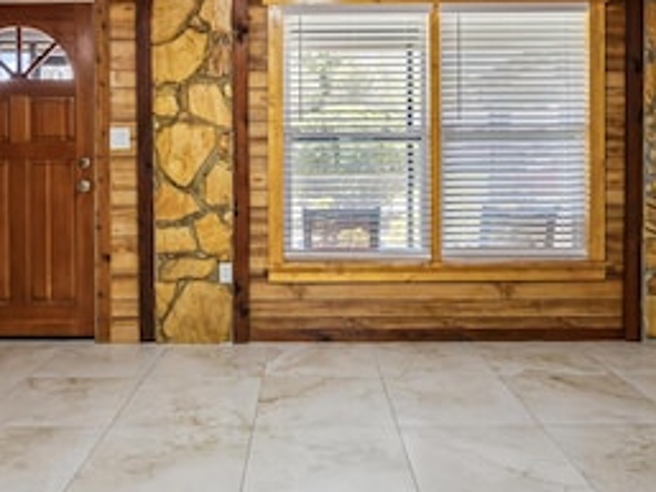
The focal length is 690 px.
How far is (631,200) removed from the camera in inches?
175

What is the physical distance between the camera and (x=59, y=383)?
384 cm

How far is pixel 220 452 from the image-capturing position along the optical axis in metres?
2.95

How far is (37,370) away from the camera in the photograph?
4.06 metres

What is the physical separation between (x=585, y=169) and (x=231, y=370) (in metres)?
2.53

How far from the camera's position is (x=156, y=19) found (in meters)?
4.28

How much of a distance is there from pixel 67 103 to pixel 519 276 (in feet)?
10.2

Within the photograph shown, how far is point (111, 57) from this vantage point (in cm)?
433

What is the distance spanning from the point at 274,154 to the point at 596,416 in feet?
7.71

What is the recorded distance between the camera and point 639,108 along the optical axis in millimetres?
4346

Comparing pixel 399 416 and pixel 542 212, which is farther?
pixel 542 212

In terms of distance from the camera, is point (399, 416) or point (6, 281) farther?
point (6, 281)

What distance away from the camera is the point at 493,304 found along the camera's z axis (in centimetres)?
454

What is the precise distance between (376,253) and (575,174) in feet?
4.54

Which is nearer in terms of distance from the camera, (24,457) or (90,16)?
(24,457)

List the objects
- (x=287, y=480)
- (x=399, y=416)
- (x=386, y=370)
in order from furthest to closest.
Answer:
(x=386, y=370), (x=399, y=416), (x=287, y=480)

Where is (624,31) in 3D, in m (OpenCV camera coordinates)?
(1.92, -1.39, 4.30)

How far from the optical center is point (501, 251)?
14.8 ft

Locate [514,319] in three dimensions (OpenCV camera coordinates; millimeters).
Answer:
(1202, 447, 4560)

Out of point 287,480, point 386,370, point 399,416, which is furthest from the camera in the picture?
point 386,370

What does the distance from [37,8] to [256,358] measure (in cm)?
263

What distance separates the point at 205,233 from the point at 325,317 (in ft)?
3.08

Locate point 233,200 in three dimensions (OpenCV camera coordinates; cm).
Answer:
(-60, -32, 445)
